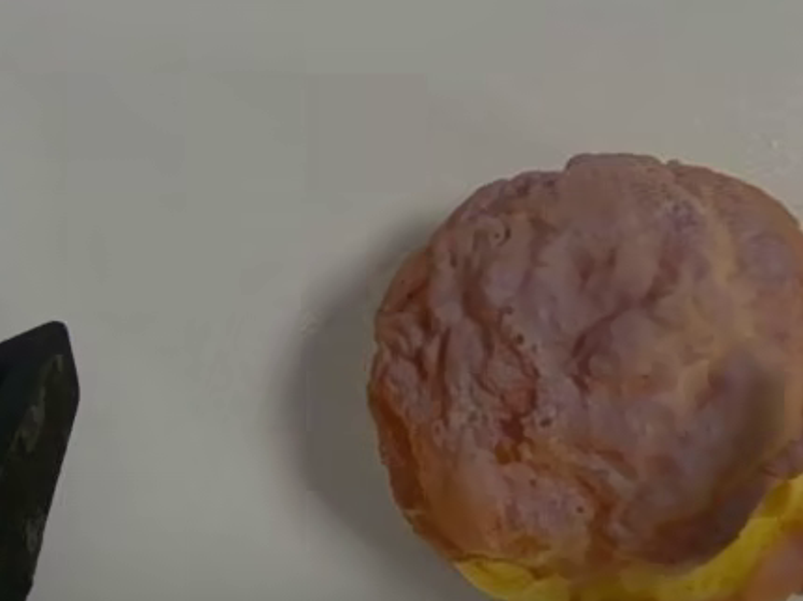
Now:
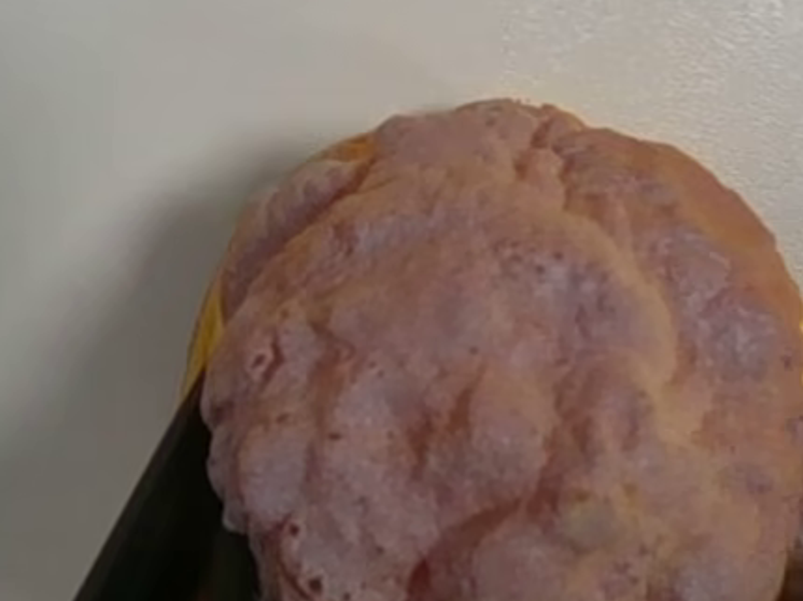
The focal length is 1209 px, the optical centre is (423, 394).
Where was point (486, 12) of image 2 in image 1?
[630, 126]
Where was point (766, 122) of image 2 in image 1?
out of view
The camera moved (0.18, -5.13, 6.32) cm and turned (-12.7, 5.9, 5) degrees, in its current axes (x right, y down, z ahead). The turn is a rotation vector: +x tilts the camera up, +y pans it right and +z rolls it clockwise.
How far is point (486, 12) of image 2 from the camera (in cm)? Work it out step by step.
In image 1: (630, 126)
Lens distortion: small
Corrected for the turn = (630, 126) rotated by (12.7, -5.9, -5) degrees = (477, -183)
Parallax in y = -183 - 12 = -195 px
Pixels from centre = -183 - 394 = -577 px
Depth = (focal length × move down - pixels from centre × move ahead) / parallax = (1209 × (-5.13) - (-577) × 6.32) / (-195) = (-6202.17 - (-3646.64)) / (-195) = -2555.53 / (-195) = 13.1 cm
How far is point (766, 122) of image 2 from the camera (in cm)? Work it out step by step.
In image 1: out of view, so can't triangulate
Depth ≈ 13.3 cm
